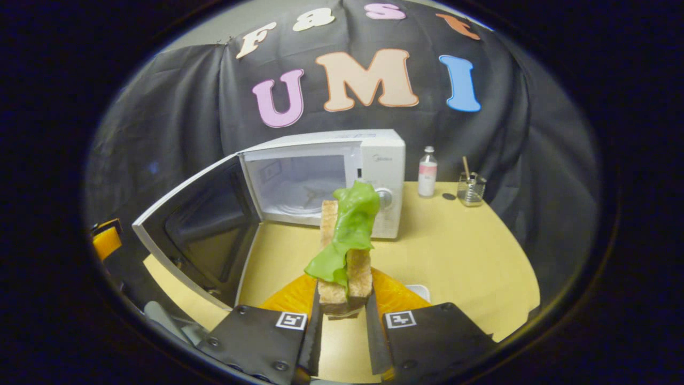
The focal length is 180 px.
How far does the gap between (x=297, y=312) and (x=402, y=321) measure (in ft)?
0.183

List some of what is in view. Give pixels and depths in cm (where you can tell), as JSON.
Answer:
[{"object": "microwave", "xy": [382, 160], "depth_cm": 30.1}, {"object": "sandwich", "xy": [344, 243], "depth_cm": 10.6}, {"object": "table", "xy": [471, 251], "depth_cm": 31.6}, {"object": "door", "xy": [200, 235]}]

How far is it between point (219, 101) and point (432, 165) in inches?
44.07

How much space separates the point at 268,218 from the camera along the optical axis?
498 mm

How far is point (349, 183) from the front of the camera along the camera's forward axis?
0.383 meters

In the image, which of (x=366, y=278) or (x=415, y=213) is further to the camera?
(x=415, y=213)

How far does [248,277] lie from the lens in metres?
0.306

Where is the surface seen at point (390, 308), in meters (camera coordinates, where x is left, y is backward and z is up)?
(-0.028, -0.074, -0.072)

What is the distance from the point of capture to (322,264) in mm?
101

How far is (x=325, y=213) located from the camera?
5.83 inches

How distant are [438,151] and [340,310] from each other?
2.285ft

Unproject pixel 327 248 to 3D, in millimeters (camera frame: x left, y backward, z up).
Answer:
(10, -107, -39)

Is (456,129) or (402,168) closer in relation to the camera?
(402,168)

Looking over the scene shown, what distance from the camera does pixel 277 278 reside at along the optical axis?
1.023 feet

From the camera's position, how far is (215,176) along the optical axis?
0.922 ft

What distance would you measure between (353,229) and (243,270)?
364 millimetres

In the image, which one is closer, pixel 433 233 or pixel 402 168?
pixel 402 168

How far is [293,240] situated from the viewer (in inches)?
16.62
